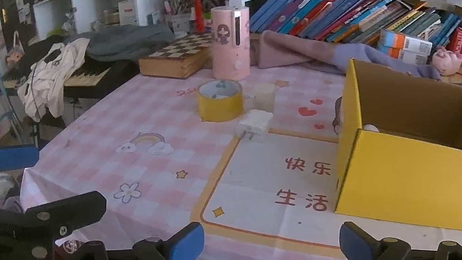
> If the image were cropped to keep only x < width / 2, would the yellow cardboard box at (442, 161) be cut out?
yes
> Pushing the yellow cardboard box at (442, 161) leftward: does that bring it nearer the image centre?
yes
